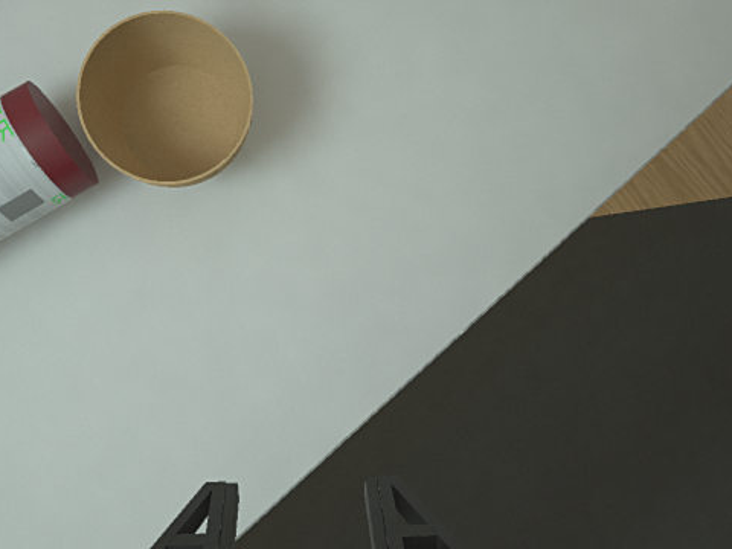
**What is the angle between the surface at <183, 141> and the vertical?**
Around 90 degrees

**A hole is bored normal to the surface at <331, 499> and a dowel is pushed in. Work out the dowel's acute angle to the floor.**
Around 0 degrees

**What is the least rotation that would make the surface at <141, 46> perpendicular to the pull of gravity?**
Around 80 degrees

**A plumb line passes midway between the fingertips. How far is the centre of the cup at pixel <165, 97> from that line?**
Around 5 in

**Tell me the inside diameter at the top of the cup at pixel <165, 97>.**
Around 3 in

